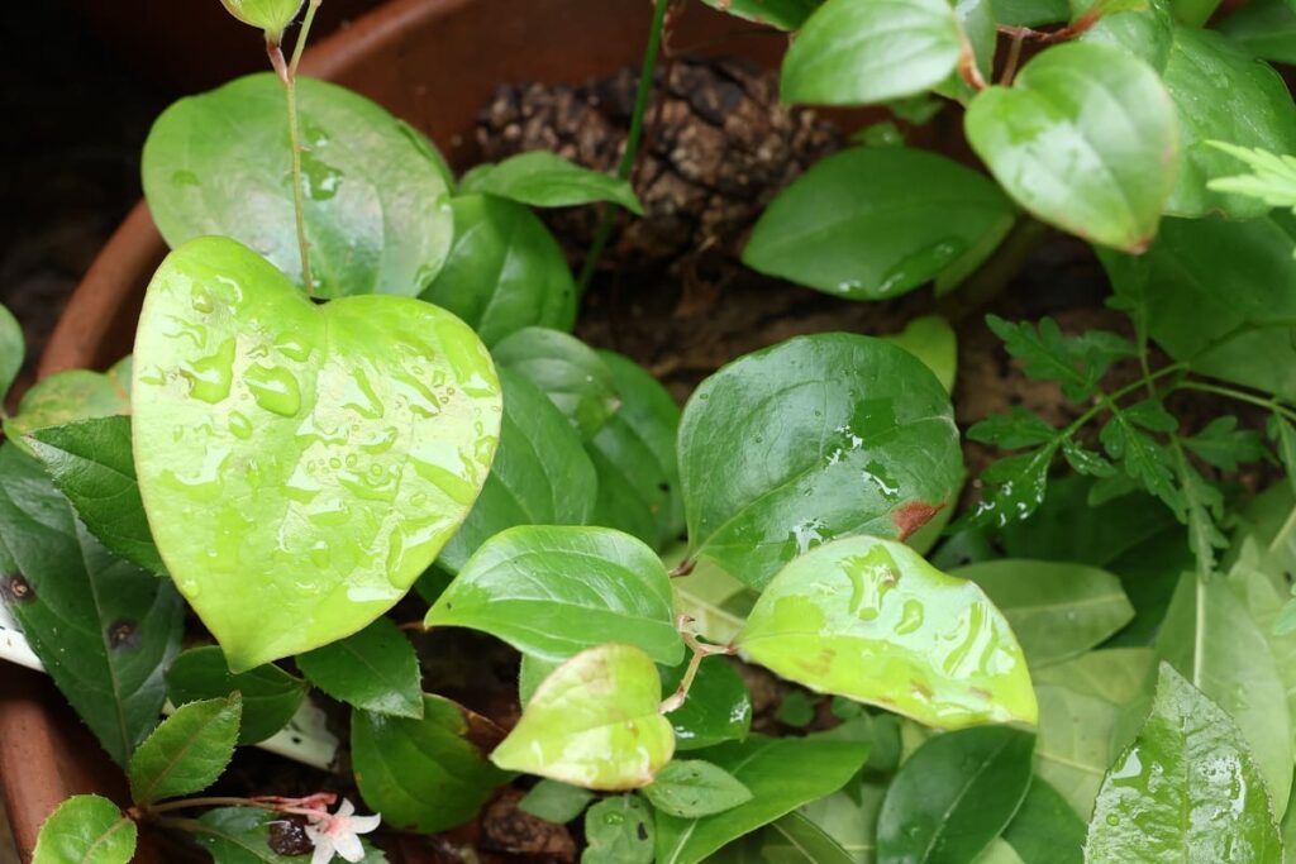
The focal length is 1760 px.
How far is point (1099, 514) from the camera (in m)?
0.344
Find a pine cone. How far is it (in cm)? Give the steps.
Position in the image: (680, 154)
Edge pixels: (480, 144), (834, 149)
Size in pixels = √((834 − 480)² + (149 − 144)²) = 354 px
Actual size ≈ 7.3 cm
Distance = focal length × actual size / size in pixels = 1760 × 7.3 / 354 = 36.3 cm
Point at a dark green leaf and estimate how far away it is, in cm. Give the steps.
Position in the image: (339, 184)
Edge pixels: (151, 135), (451, 233)
Size in pixels = √((451 − 151)² + (233 − 135)²) = 316 px
Actual size ≈ 5.4 cm
Distance = focal length × actual size / size in pixels = 1760 × 5.4 / 316 = 30.1 cm
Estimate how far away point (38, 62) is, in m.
0.427
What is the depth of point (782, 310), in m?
0.378
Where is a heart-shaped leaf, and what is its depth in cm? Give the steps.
Position in the image: (300, 447)
Edge pixels: (241, 246), (349, 634)
Size in pixels = √((349 − 241)² + (634 − 246)²) = 403 px
Actual size ≈ 5.6 cm
Distance = focal length × actual size / size in pixels = 1760 × 5.6 / 403 = 24.5 cm
